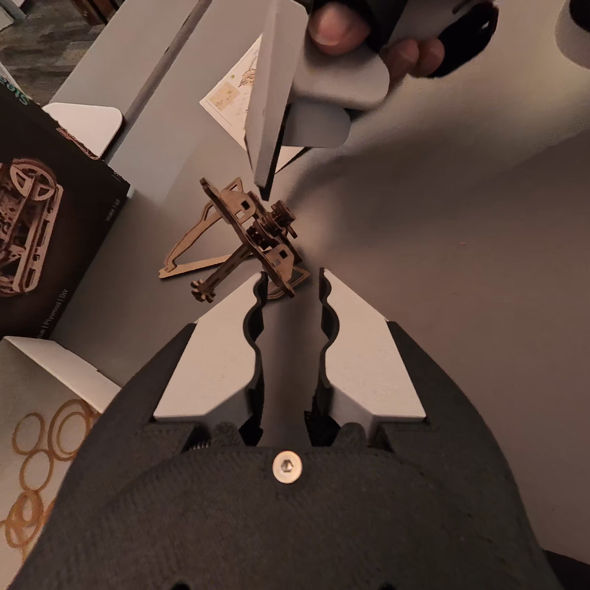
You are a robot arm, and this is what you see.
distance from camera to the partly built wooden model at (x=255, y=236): 139 mm
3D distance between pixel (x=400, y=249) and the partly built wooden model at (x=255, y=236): 97 mm
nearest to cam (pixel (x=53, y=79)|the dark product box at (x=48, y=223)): The dark product box at (x=48, y=223)
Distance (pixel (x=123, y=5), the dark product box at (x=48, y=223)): 428 mm
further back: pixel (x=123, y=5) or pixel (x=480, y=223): Pixel (x=123, y=5)
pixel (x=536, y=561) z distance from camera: 42 mm
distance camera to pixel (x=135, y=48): 327 mm
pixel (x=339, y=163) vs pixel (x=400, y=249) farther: Pixel (x=339, y=163)
